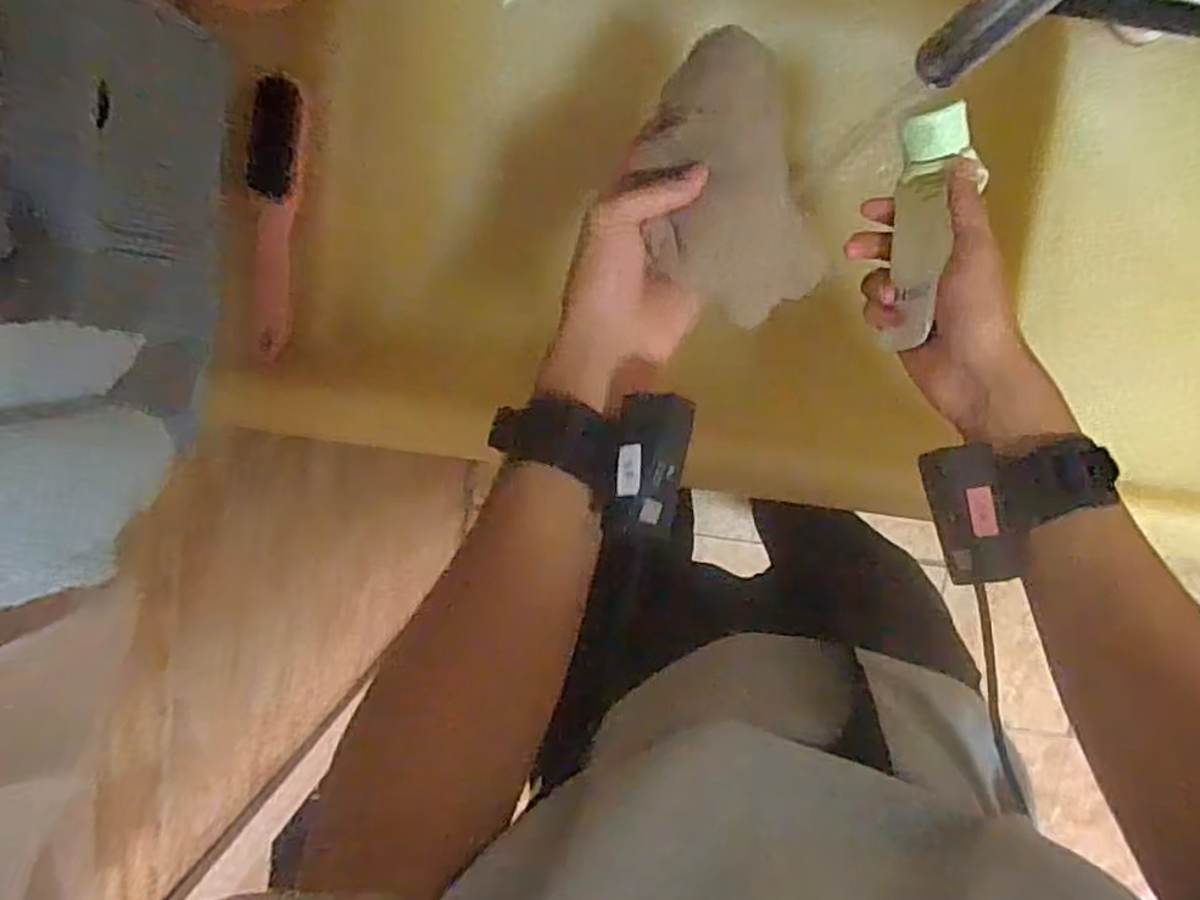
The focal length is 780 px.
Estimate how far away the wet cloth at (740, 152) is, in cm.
45.6
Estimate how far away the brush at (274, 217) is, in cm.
52.4
